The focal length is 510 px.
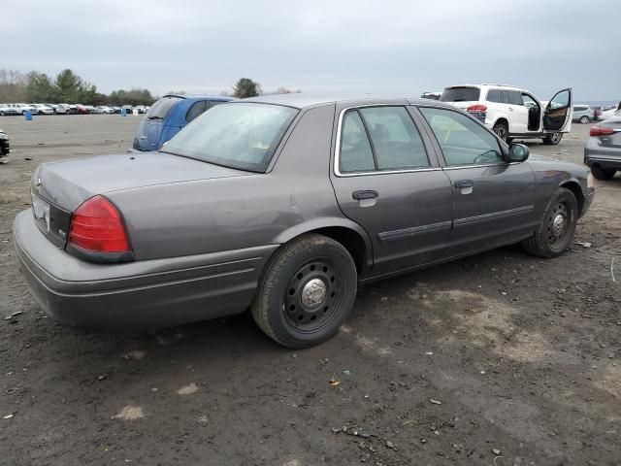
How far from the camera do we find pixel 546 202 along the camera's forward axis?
4719mm

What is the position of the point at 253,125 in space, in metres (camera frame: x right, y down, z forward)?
(-0.38, -0.71, 3.42)

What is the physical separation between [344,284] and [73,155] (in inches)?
508

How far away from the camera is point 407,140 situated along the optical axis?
3.73 metres

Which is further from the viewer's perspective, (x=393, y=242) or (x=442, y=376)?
(x=393, y=242)

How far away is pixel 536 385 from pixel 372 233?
1.31 metres

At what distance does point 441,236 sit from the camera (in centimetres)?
383

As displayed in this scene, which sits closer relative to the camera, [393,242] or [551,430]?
[551,430]

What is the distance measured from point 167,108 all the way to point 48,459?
26.9ft

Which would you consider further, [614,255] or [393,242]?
[614,255]

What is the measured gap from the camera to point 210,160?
3.28m

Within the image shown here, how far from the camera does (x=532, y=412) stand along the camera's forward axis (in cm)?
263

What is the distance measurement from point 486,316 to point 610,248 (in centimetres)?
251

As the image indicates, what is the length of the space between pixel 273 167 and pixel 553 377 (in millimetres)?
2030

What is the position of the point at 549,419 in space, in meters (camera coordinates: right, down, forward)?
(1.20, 0.94, 2.57)

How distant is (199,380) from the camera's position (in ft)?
9.56

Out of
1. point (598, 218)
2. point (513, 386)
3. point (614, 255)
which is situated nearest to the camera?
point (513, 386)

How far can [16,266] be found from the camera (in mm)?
4598

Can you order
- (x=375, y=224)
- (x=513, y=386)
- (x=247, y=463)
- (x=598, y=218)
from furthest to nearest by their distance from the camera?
1. (x=598, y=218)
2. (x=375, y=224)
3. (x=513, y=386)
4. (x=247, y=463)

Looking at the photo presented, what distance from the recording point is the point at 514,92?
50.5 ft

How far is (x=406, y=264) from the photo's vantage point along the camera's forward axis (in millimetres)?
3727

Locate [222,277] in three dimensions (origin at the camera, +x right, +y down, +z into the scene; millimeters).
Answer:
(-475, 239, 2775)

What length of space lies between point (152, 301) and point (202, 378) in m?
0.62
